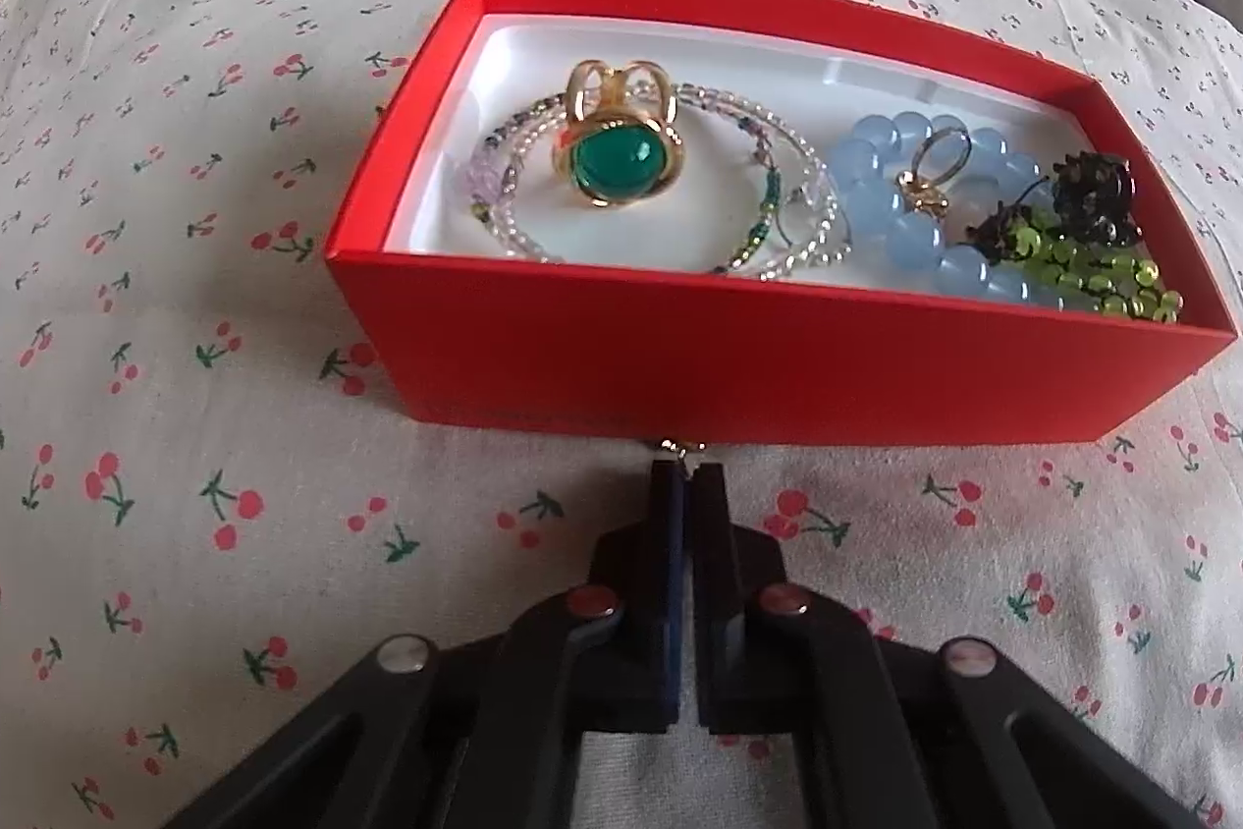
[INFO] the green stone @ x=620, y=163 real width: 0.016 meters
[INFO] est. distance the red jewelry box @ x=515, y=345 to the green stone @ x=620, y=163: 0.036 meters
